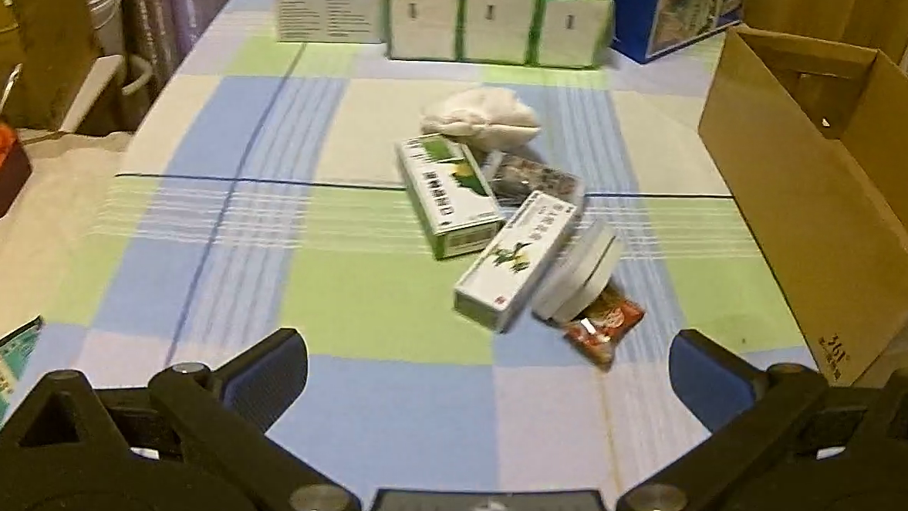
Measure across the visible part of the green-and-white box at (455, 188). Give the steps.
Physical size ≈ 6.0 cm
Edge pixels: (415, 205), (483, 178)
Apparent size = √((483 − 415)² + (205 − 178)²) = 73 px
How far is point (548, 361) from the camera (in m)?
0.371
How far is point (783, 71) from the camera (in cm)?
53.4
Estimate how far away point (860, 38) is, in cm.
92.3
